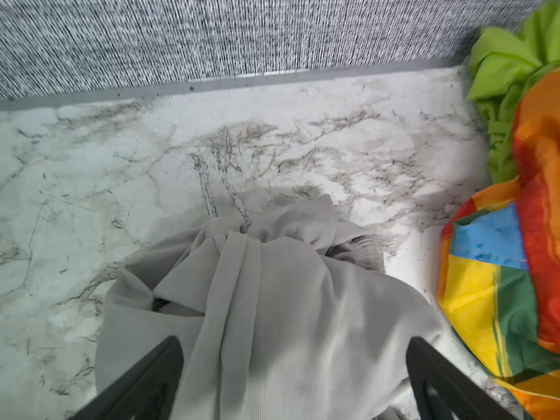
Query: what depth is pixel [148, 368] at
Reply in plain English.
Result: Along the camera's viewing axis, pixel [148, 368] is 7.6 cm out.
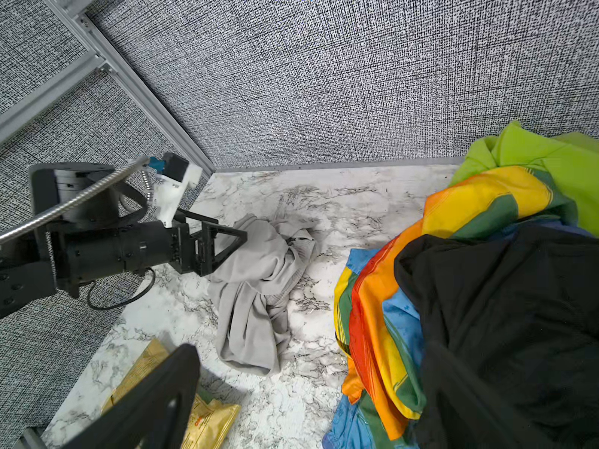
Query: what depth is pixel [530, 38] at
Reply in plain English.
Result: Along the camera's viewing axis, pixel [530, 38] is 33.7 cm out.
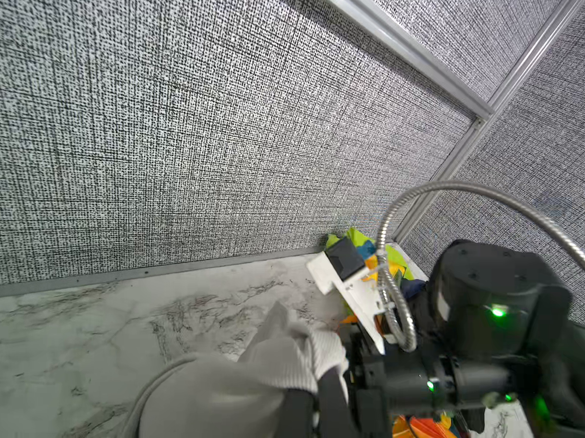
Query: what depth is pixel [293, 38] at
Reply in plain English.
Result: Along the camera's viewing axis, pixel [293, 38] is 36.9 cm out.
